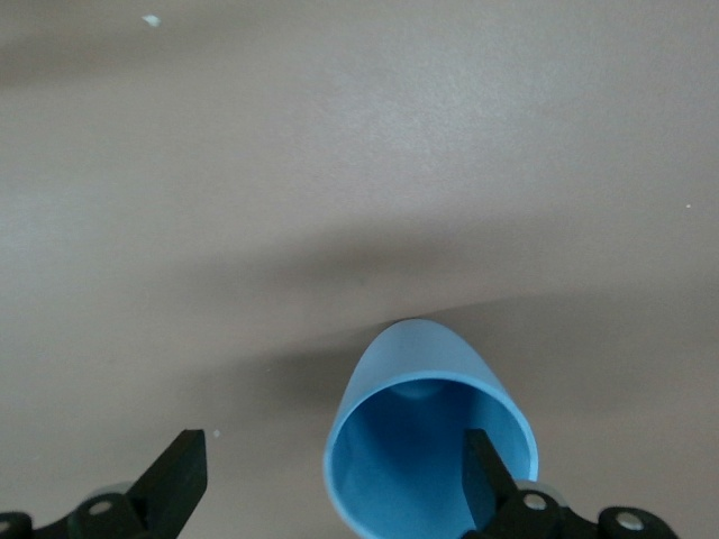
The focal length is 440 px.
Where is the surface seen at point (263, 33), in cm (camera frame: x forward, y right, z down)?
(22.0, -5.1, -12.3)

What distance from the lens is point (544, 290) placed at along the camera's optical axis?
0.795 feet

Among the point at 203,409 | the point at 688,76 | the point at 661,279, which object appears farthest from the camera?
the point at 203,409

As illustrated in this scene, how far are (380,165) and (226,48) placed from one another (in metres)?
0.10

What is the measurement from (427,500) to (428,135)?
177 millimetres

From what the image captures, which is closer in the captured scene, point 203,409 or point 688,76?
point 688,76

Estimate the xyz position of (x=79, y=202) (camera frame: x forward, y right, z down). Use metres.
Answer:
(0.246, -0.162, -0.041)

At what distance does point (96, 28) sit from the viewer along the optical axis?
22.4 cm

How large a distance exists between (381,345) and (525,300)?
8.8cm

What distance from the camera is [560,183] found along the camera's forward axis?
0.23m

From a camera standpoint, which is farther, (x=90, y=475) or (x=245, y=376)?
(x=90, y=475)

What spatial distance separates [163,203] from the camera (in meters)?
0.24

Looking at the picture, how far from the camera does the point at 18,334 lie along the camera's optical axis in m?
0.27

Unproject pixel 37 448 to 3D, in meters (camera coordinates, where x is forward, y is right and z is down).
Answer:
(0.288, -0.217, 0.116)

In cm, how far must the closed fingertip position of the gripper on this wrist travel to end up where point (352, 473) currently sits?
3.2

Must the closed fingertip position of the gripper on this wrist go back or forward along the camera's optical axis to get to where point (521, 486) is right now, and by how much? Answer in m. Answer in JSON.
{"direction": "back", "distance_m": 0.045}

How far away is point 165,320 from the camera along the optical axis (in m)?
0.26

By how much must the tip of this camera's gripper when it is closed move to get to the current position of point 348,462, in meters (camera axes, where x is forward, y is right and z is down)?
(0.024, 0.004, 0.019)

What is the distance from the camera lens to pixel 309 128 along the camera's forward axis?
230 mm

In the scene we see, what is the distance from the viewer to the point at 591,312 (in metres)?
0.24

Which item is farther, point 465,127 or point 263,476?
point 263,476

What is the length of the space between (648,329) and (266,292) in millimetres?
218

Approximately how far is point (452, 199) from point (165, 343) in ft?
0.62

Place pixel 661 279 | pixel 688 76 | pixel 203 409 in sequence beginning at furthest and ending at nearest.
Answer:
pixel 203 409 → pixel 661 279 → pixel 688 76

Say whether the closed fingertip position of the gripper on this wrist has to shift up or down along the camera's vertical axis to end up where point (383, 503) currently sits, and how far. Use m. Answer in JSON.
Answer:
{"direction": "down", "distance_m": 0.035}

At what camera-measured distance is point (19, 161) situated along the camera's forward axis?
0.797 ft

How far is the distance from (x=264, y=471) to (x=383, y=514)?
0.13 metres
